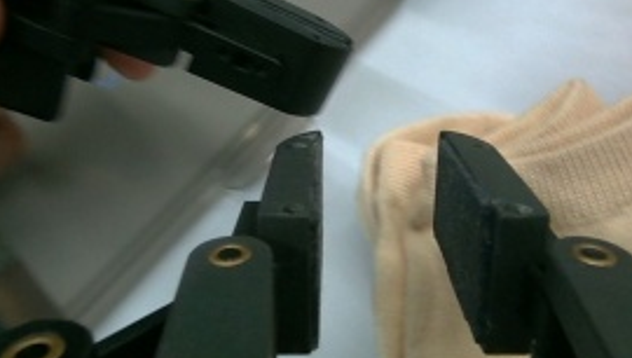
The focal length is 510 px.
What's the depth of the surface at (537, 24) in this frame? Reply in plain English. Somewhere near 7.7 inches.
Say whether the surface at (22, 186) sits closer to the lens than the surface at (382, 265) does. No
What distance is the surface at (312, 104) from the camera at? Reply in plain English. About 5.5 inches from the camera.
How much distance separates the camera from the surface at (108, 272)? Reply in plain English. The surface at (108, 272) sits about 6.6 inches away.
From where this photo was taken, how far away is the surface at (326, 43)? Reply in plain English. 5.1 inches from the camera.
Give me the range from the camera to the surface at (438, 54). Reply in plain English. The depth is 7.7 inches.
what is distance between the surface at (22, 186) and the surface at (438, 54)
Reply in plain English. roughly 6.7 inches
